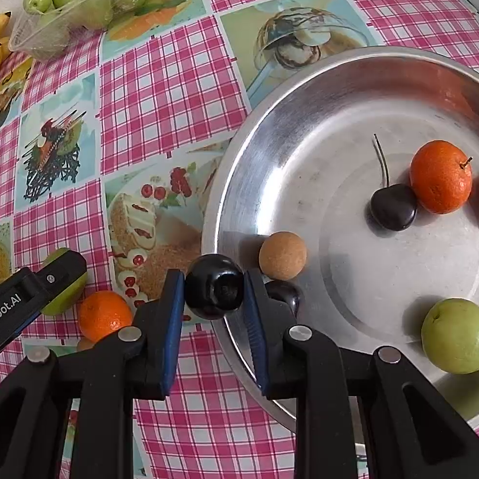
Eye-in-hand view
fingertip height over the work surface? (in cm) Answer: 5 cm.
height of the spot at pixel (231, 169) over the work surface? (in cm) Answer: 3 cm.
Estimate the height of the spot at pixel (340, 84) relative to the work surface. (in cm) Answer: 2 cm.
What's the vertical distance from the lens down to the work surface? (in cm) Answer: 18 cm.
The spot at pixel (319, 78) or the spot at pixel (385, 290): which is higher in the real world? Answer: The spot at pixel (319, 78).
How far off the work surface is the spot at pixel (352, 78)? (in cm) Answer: 2 cm.
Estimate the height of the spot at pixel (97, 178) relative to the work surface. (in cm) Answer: 0 cm.
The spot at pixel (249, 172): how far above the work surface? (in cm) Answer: 2 cm.
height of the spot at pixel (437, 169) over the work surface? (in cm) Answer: 4 cm.
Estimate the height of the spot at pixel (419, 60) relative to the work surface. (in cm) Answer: 3 cm.
